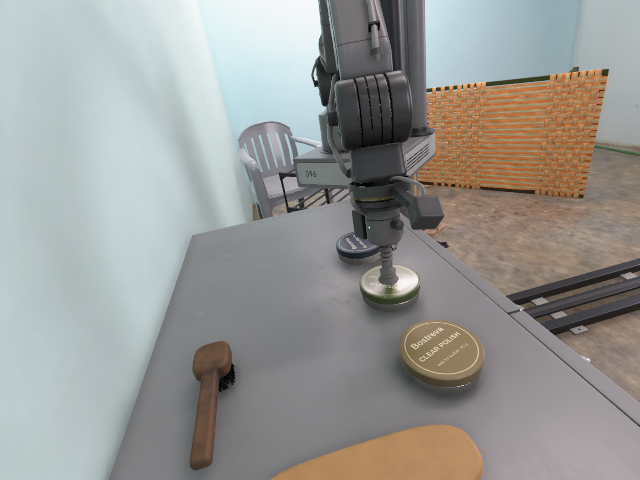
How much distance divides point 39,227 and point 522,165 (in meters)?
2.851

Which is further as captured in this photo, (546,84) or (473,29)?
(473,29)

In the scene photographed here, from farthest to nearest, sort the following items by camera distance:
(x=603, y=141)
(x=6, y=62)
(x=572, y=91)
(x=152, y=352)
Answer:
(x=603, y=141)
(x=572, y=91)
(x=152, y=352)
(x=6, y=62)

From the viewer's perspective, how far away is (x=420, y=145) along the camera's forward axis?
0.863m

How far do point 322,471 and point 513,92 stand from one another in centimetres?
275.0

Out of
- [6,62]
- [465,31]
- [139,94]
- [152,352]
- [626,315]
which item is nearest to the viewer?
[6,62]

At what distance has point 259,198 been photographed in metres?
2.141

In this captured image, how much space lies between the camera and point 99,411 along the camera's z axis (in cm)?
28.5

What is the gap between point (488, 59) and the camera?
3231 mm

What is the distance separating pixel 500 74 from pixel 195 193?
140.81 inches

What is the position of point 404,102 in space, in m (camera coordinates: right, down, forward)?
(0.080, -0.130, 0.317)

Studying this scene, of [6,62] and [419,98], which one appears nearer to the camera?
[6,62]

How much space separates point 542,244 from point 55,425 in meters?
2.214

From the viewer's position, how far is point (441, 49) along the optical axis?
10.185 ft

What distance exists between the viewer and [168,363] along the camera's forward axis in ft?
1.244

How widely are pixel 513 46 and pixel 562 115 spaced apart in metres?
1.509

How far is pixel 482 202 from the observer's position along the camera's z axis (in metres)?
2.536

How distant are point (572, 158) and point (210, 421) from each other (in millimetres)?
2764

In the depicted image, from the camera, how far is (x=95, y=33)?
46.9 centimetres

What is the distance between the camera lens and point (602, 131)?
10.790 feet

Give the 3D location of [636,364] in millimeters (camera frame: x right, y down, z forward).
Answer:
(1094, 430, 1155)

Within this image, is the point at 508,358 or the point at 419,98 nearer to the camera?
the point at 508,358

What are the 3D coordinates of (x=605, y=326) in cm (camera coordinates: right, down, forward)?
(112.8, 34.2, 132.0)
